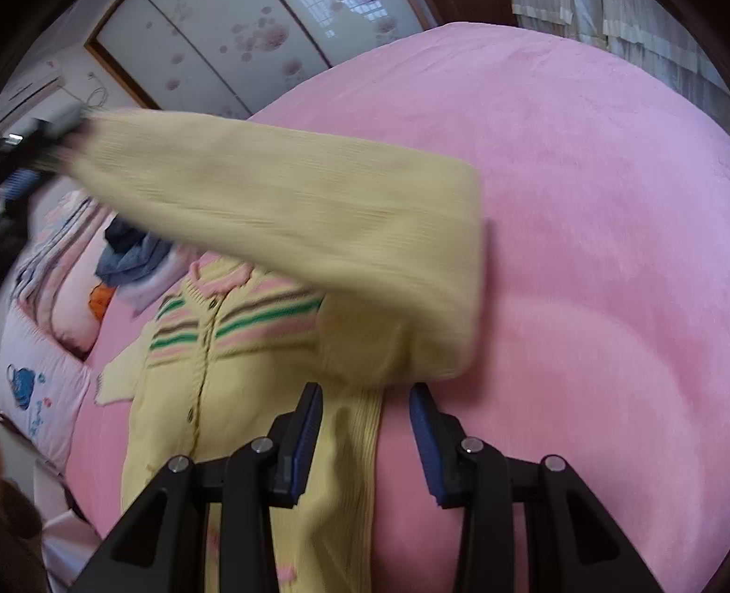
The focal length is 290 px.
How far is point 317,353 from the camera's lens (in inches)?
6.39

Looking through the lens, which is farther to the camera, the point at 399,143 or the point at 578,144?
the point at 399,143

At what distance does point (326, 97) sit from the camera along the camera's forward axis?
1.964 ft

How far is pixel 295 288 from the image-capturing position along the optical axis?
198 millimetres

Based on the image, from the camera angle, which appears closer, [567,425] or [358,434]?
[567,425]

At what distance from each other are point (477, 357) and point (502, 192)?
0.116m

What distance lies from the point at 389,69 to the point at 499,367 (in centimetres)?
70.7

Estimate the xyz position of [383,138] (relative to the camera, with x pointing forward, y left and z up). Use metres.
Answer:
(0.292, -0.020, 0.179)

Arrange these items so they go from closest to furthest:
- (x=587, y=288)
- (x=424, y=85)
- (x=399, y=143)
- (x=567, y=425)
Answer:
(x=567, y=425)
(x=587, y=288)
(x=399, y=143)
(x=424, y=85)

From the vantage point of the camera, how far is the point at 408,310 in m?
0.091

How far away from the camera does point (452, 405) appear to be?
11.8cm

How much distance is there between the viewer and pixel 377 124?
32.6 cm

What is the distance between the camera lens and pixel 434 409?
3.68 inches

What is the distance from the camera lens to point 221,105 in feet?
5.467

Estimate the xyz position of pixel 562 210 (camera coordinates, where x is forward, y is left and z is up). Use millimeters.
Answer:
(140, -119, 55)

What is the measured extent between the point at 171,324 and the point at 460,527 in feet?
1.075

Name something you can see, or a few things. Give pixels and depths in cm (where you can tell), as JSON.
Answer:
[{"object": "sleeve", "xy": [280, 208]}, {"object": "cardigan", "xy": [252, 396], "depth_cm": 16.7}, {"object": "pink bed", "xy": [576, 226], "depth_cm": 13.1}]

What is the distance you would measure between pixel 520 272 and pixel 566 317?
0.116 ft
